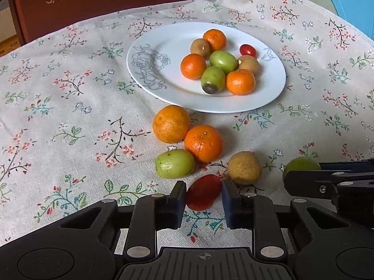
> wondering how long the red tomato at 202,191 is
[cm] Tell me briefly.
The length of the red tomato at 202,191 is about 3.1 centimetres.
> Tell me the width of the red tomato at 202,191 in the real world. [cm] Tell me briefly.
In reality, the red tomato at 202,191 is 2.1 centimetres wide.
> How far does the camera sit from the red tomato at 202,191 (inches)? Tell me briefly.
The red tomato at 202,191 is at a depth of 6.2 inches.
